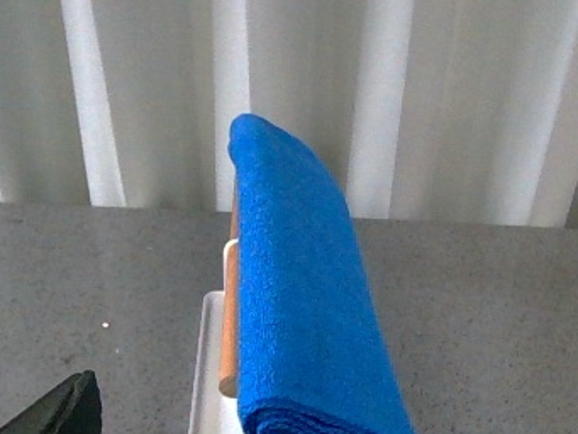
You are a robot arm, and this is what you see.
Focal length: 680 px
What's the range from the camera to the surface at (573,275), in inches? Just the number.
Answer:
25.7
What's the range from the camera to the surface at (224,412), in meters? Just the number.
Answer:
0.475
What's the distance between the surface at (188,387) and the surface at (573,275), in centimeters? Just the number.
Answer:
39.2
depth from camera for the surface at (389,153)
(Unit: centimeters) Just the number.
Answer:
69.6
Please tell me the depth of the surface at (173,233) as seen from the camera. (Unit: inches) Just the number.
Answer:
27.5
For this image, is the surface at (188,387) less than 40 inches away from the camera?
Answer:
yes
